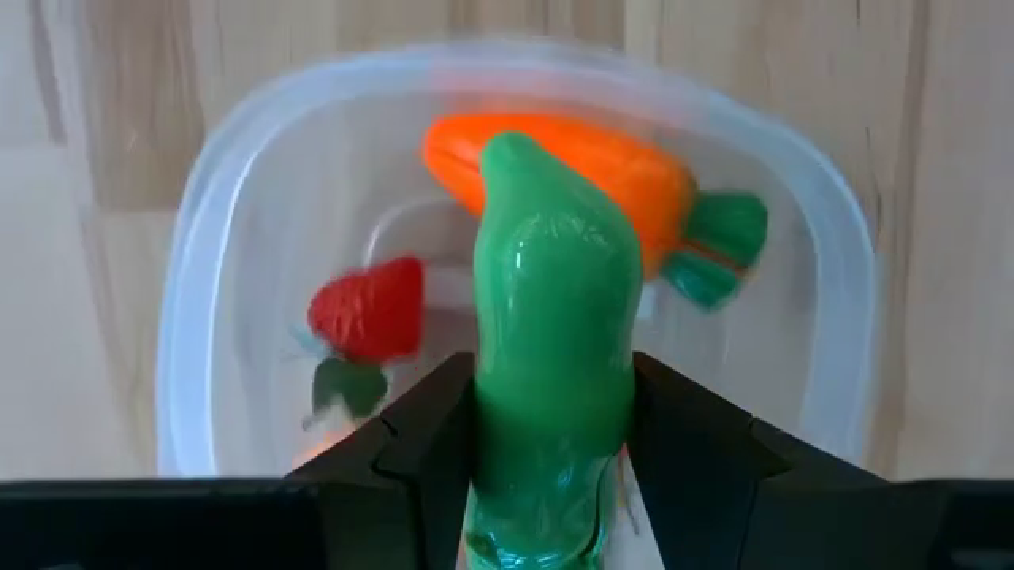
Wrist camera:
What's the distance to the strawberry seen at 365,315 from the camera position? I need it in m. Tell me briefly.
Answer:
Around 0.133 m.
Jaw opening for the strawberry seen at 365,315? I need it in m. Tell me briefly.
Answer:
0.029 m or so.
